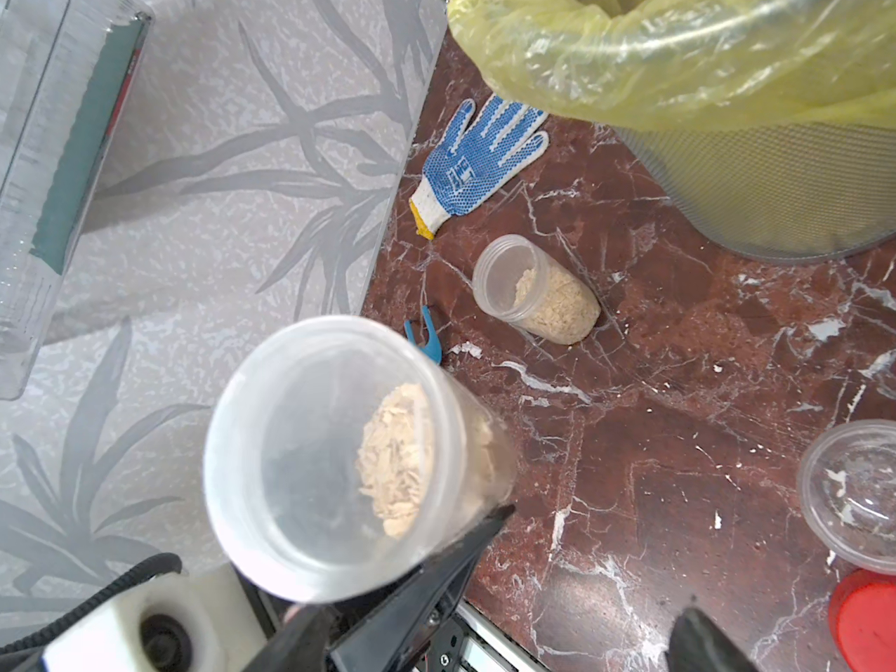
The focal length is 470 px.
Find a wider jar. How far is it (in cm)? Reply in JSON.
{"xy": [525, 288], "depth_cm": 39.2}
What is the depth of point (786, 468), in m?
0.352
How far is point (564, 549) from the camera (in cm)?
44.5
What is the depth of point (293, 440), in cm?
10.7
